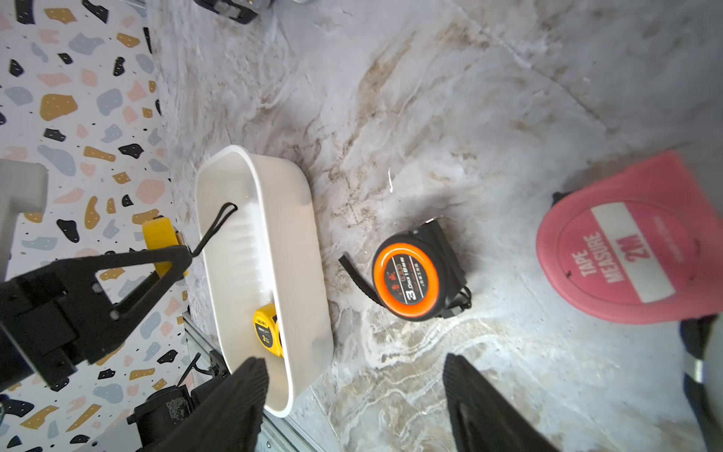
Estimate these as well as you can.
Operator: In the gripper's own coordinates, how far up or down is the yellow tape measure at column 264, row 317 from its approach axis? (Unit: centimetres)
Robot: down 14.4 cm
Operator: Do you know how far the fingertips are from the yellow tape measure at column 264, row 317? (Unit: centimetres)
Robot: 24.6 cm
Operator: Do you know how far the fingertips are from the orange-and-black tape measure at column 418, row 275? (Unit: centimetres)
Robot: 7.4 cm
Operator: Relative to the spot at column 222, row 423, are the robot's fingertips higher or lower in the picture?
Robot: higher
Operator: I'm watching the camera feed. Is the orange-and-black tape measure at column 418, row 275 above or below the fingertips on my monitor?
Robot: above
